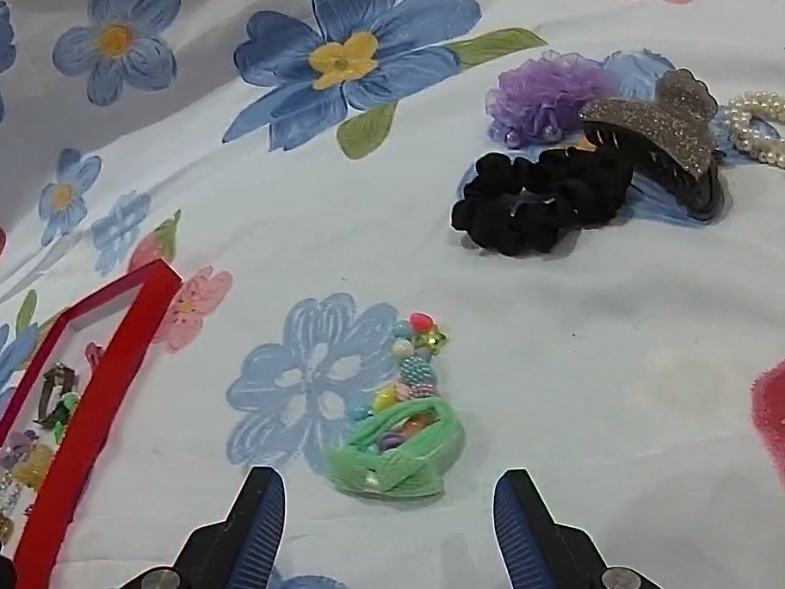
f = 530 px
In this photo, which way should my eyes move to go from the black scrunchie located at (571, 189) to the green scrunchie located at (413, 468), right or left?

left

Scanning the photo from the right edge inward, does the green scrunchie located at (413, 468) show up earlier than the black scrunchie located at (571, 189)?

no

